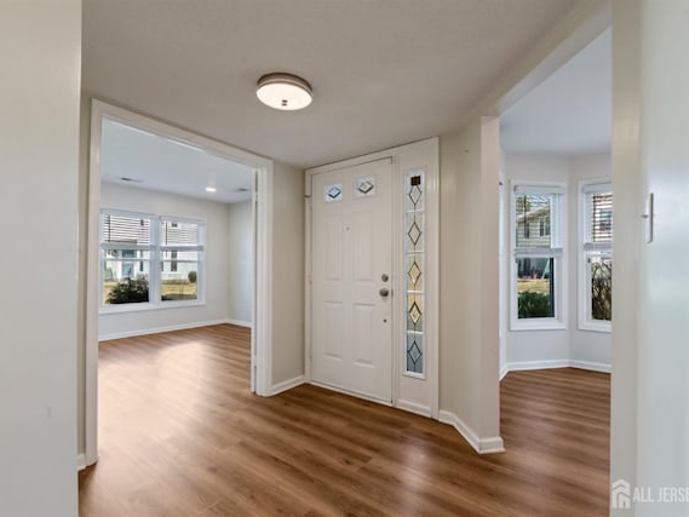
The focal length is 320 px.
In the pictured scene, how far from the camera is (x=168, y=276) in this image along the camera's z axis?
6280 mm

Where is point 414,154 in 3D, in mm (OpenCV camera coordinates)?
(627, -927, 2781)

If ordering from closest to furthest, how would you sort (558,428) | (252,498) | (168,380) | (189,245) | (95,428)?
(252,498), (95,428), (558,428), (168,380), (189,245)

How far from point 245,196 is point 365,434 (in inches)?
200

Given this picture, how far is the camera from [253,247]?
10.7 feet

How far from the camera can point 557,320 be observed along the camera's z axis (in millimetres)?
3827

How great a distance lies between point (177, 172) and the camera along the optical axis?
4555 millimetres

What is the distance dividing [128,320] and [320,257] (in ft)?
14.0

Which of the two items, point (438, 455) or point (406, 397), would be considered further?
point (406, 397)

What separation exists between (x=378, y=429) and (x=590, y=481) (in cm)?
133

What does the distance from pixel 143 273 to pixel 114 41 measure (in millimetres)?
5373

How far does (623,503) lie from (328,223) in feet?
9.32

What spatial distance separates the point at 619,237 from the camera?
1066 mm

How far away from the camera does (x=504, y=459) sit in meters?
2.01

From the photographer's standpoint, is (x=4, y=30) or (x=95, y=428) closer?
(x=4, y=30)

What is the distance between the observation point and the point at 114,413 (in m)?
2.70

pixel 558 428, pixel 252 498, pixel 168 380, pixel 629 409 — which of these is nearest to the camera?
pixel 629 409

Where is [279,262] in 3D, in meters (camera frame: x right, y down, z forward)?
(-0.67, 0.04, 3.27)

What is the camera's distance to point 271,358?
3144 mm

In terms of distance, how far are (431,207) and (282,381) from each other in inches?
89.0

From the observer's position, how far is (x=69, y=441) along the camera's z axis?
2.48 ft

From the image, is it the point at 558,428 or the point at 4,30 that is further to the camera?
the point at 558,428

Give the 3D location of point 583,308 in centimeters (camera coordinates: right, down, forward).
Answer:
(287, 59, 371)
